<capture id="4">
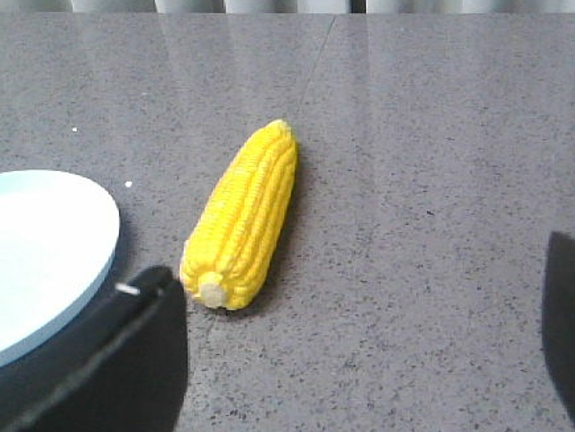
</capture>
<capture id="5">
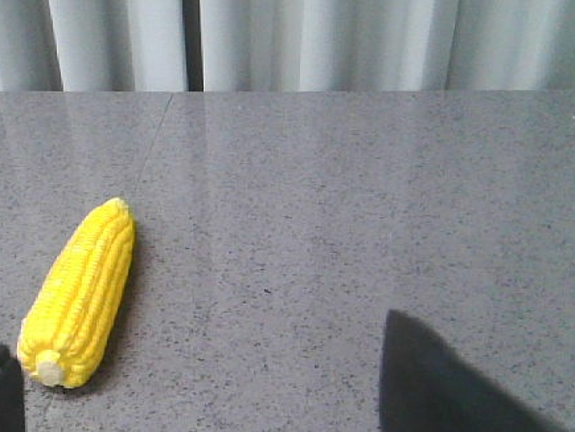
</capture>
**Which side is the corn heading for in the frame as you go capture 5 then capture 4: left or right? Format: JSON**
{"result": "right"}

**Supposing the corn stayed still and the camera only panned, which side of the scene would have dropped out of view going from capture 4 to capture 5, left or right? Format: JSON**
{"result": "left"}

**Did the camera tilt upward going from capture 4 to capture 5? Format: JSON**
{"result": "yes"}

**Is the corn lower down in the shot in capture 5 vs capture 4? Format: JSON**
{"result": "yes"}

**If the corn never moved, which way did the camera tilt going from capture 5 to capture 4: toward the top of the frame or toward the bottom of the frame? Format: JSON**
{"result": "toward the bottom of the frame"}

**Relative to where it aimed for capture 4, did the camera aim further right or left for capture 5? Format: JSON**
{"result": "right"}

